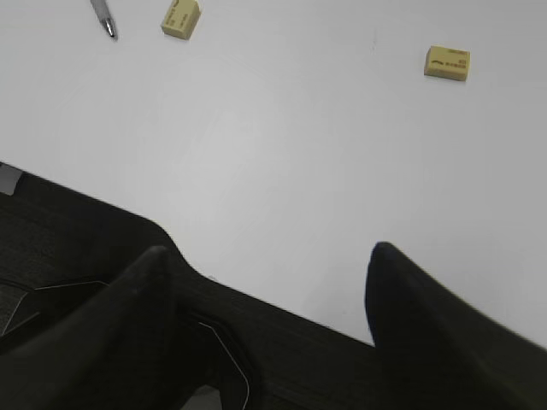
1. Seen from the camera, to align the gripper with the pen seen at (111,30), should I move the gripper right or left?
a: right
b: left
b
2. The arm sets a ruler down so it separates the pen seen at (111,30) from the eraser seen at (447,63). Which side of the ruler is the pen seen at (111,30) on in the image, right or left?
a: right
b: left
b
